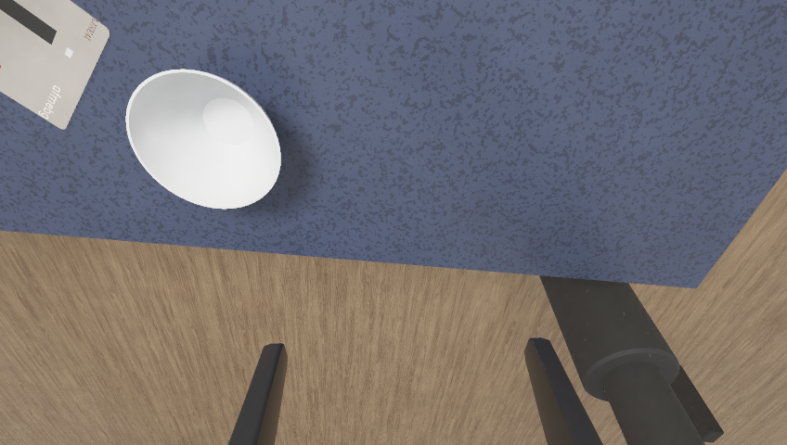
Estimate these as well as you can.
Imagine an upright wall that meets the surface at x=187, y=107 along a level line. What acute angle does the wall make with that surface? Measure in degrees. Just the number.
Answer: 41
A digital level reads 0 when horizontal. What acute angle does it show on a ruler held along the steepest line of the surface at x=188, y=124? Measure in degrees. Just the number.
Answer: 49
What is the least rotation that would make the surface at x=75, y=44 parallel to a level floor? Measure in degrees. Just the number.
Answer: 0
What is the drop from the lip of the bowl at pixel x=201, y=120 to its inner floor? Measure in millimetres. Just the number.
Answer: 38
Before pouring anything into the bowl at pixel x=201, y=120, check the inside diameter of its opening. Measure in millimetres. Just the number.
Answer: 85
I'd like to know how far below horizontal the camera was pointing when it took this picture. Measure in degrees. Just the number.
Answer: 54
